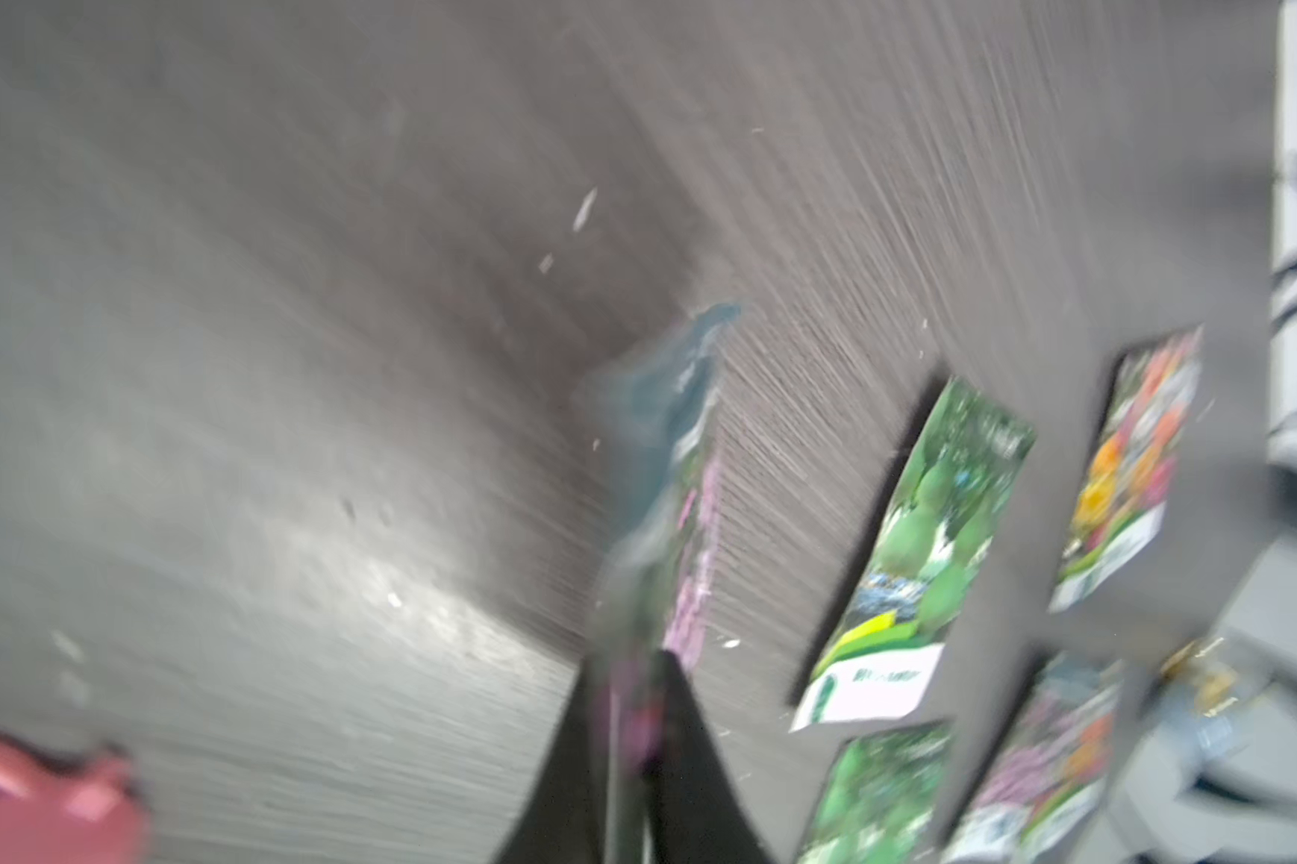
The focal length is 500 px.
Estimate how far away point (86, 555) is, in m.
0.108
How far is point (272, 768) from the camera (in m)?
0.138
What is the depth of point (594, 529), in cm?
16.3
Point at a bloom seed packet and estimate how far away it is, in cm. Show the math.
Position in the image: (874, 666)
Opposite edges: (850, 720), (994, 402)
Apparent size = √((994 - 850)² + (720 - 402)²) = 349 px
Physical size ≈ 16.9 cm
Distance from the camera = focal length × physical size / apparent size = 500 × 16.9 / 349 = 24.2 cm
